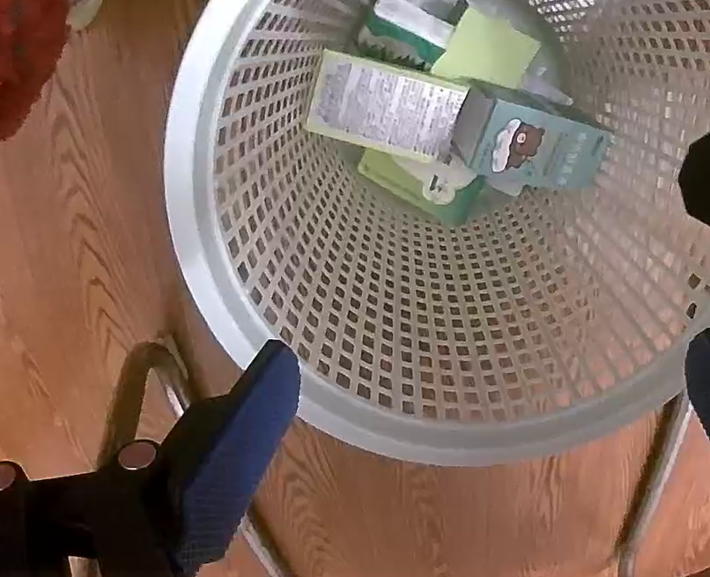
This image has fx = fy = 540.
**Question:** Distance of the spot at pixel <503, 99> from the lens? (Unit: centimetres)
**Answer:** 27.3

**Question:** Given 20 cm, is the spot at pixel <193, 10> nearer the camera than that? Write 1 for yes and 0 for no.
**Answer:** 0

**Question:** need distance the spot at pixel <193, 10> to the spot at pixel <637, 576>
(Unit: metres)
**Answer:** 0.957

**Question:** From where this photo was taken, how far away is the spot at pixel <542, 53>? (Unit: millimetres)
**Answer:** 330

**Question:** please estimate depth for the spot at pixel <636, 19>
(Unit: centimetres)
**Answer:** 21.7

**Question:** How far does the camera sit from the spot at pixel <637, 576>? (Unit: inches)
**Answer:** 28.2

